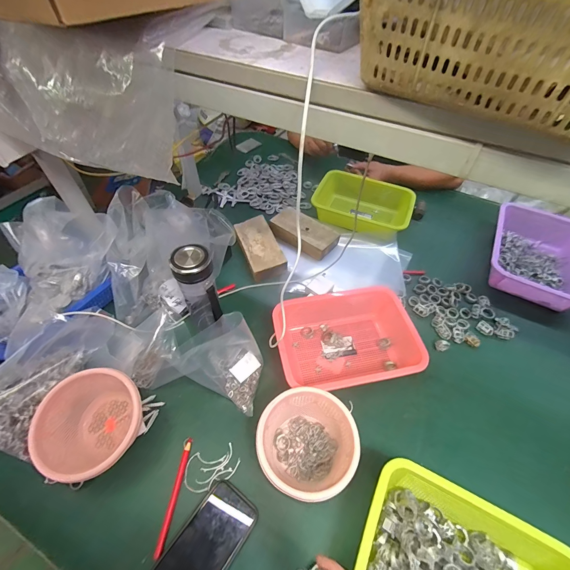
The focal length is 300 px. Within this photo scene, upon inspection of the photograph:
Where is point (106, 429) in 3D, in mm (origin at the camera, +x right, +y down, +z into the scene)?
(-301, 243, 504)

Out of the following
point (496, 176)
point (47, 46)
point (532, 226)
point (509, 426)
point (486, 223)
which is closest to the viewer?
point (496, 176)

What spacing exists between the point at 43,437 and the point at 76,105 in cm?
46.1

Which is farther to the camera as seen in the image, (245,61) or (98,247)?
(98,247)

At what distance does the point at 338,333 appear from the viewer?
2.110 feet

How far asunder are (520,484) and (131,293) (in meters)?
0.770

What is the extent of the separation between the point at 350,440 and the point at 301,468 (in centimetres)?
9.8

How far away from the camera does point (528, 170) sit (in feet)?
0.845

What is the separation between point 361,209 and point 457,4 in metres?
0.742

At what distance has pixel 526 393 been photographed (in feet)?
1.940

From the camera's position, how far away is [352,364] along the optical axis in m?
0.597

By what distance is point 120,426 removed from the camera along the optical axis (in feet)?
1.669

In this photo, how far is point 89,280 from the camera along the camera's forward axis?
59.5cm

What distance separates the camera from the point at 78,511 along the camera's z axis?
1.432 feet

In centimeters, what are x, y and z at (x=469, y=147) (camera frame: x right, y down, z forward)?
(16.0, -12.0, 26.0)

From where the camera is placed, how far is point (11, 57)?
390 mm

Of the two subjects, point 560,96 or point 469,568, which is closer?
point 560,96

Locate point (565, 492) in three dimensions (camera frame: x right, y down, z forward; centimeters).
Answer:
(45.0, 33.4, 48.1)

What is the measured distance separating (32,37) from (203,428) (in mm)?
601

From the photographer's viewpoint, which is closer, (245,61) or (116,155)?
(245,61)

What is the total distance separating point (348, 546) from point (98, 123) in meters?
0.674

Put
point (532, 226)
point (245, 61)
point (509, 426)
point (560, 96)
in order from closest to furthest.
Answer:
point (560, 96), point (245, 61), point (509, 426), point (532, 226)

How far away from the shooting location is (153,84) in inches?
13.44
